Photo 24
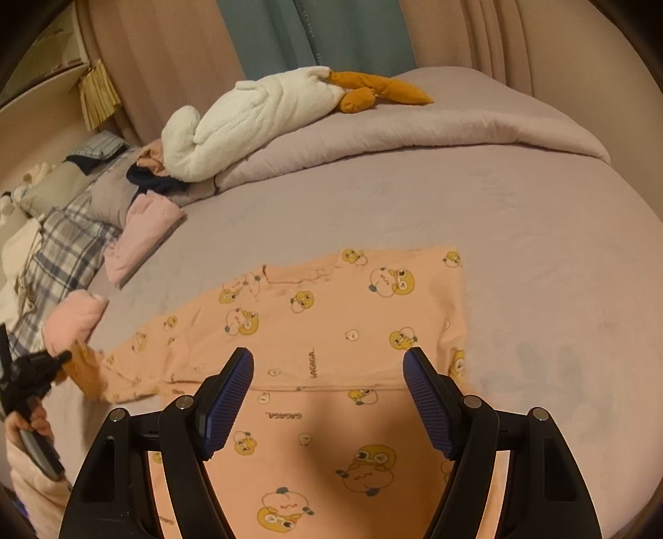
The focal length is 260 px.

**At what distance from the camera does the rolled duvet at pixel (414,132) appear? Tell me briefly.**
I'd say 44.4 centimeters.

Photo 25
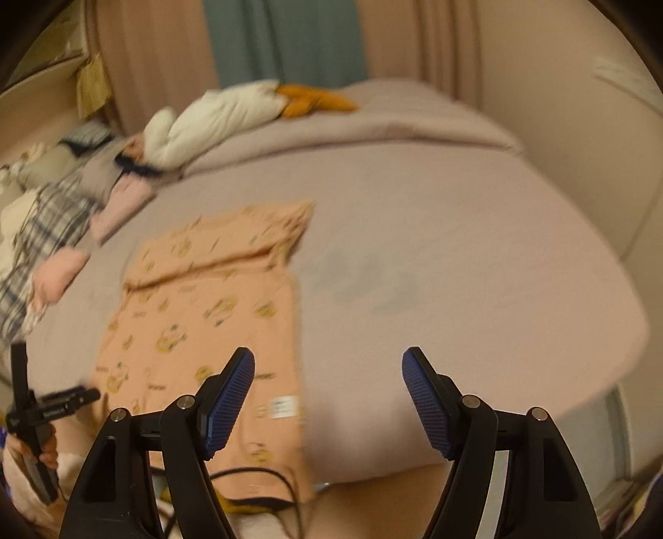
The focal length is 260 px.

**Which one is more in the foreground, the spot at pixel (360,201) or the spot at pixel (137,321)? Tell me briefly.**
the spot at pixel (137,321)

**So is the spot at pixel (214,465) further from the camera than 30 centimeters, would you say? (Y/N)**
N

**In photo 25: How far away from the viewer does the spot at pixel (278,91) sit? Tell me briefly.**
Depth: 72.2 centimeters.

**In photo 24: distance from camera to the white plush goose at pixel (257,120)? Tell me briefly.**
About 49.3 centimeters from the camera.

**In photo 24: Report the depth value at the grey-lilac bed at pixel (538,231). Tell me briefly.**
Around 25.8 centimeters.

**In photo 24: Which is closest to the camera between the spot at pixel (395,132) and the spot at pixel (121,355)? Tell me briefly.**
the spot at pixel (121,355)

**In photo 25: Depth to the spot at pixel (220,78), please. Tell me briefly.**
I'd say 101.2 centimeters.

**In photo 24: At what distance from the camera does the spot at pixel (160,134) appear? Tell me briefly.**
It's about 106.5 centimeters away.

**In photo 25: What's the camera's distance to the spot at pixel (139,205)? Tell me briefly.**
Maybe 61.9 centimeters.

